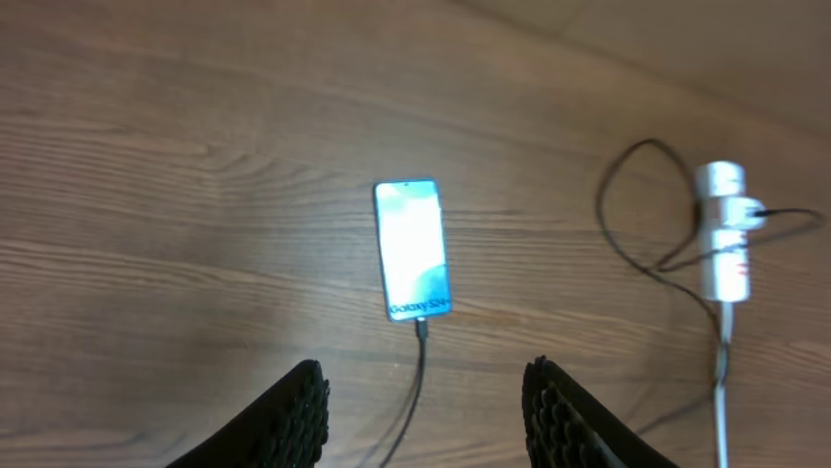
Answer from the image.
1. Give the distance from the end effector fingertips to the phone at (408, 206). (in cm)
Around 39.3 centimeters, I'd say.
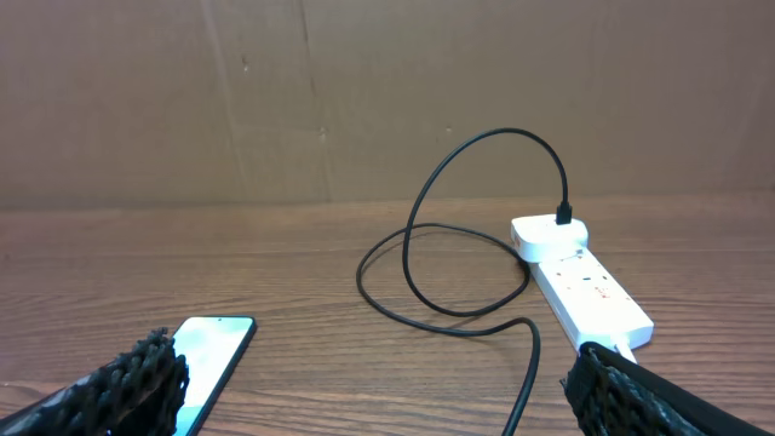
2. Give the distance from the end effector fingertips to the phone. (in cm)
Around 32.0 centimeters, I'd say.
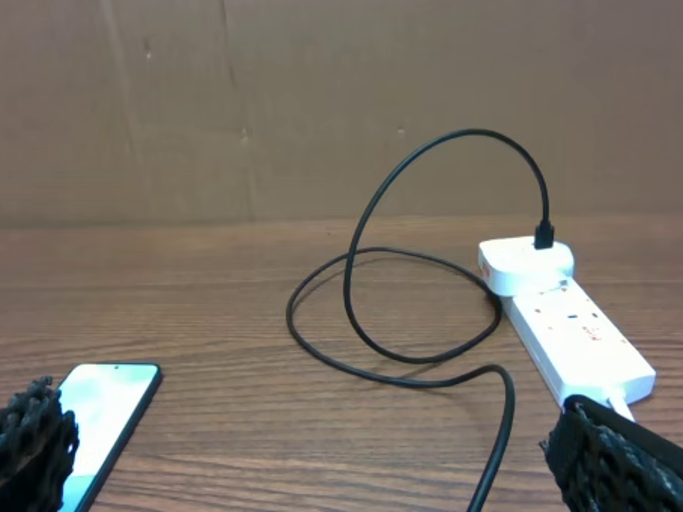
3. Give the distance from the end effector fingertips to the phone. (in cm)
Around 31.8 centimeters, I'd say.
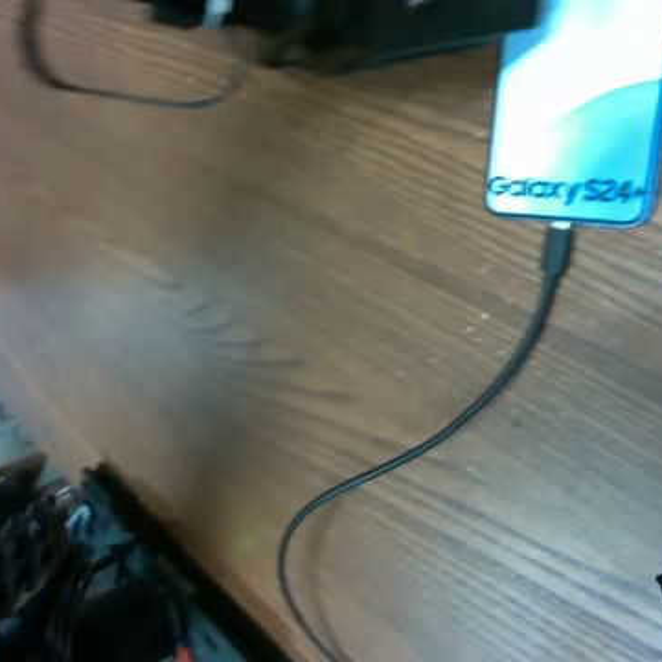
4. Give the distance from the end effector fingertips to the phone at (587, 65). (in cm)
Around 22.3 centimeters, I'd say.
